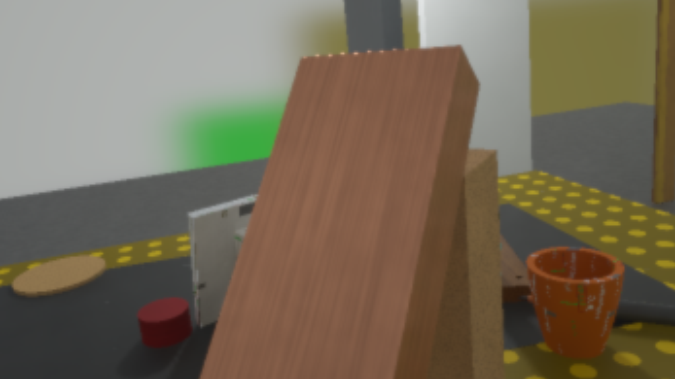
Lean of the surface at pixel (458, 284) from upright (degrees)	0
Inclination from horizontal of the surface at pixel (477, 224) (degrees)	90
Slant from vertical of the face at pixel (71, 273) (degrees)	89
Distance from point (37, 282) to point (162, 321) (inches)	8.4
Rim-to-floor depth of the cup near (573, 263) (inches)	2.1
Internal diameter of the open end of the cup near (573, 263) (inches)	1.9
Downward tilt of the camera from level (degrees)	16
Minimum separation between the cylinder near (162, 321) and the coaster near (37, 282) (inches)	5.5
